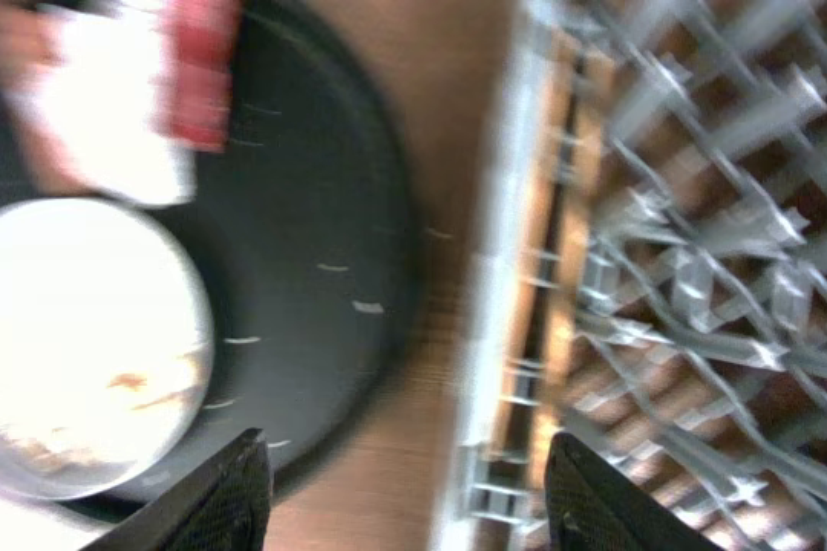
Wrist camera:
side-to-side offset of the round black tray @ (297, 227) from fingertips
Answer in m. No need to be exact. Positive means right.
-0.07
